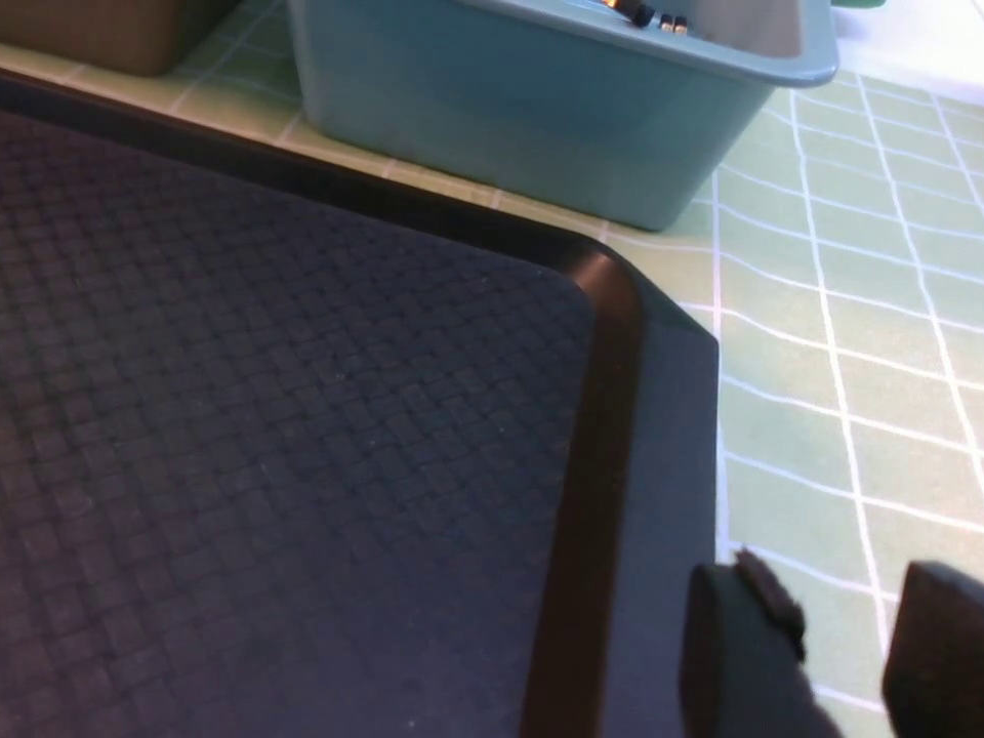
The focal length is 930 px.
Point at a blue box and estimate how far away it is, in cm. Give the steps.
Position in the image: (528, 114)
Edges: (304, 115), (754, 115)
Span in the image = 754 − 304 = 450 px
Physical span ≈ 19.0 cm
Depth = focal length × physical span / span in the image = 930 × 19.0 / 450 = 39.3 cm
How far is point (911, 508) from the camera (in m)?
0.319
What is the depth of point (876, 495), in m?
0.320
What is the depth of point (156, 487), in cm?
26.1
